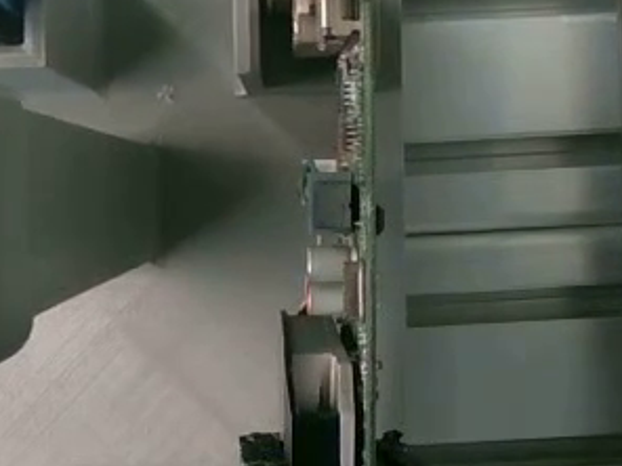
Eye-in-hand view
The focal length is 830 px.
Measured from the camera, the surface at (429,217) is 8.6 in away.
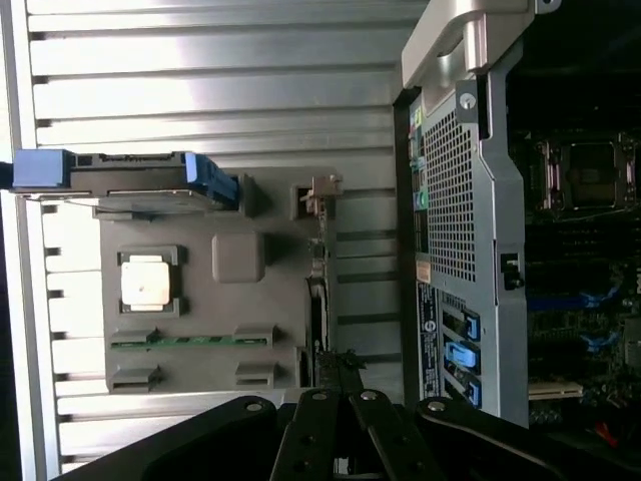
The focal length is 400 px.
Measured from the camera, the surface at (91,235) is 14.5 in away.
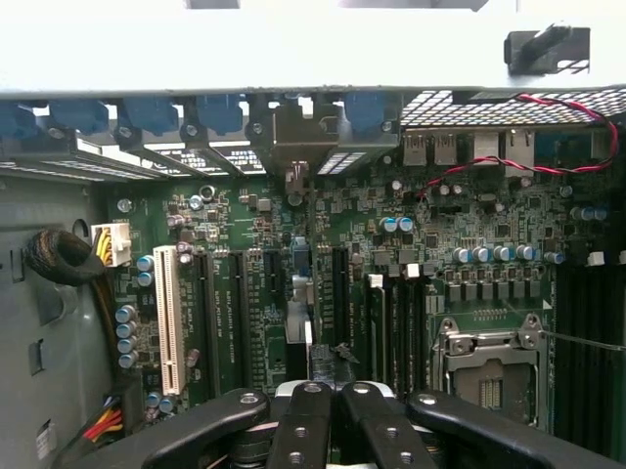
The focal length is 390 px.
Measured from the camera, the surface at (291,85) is 3.1 in away.
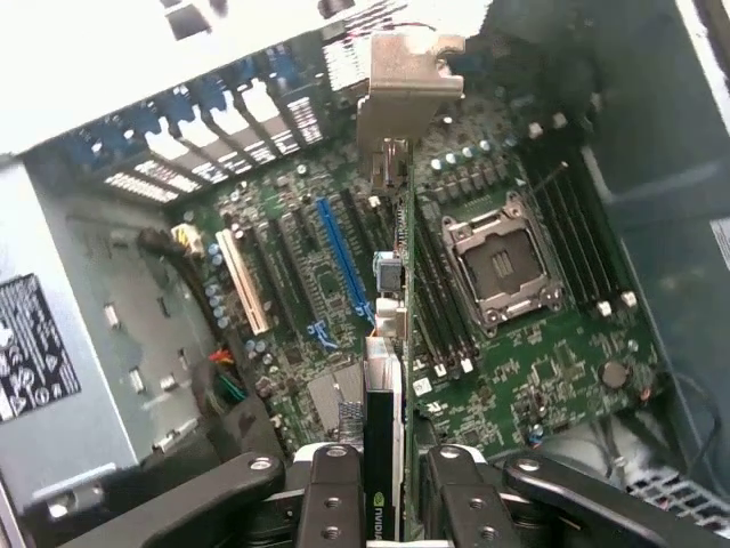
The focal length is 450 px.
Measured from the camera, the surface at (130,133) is 10.0 in away.
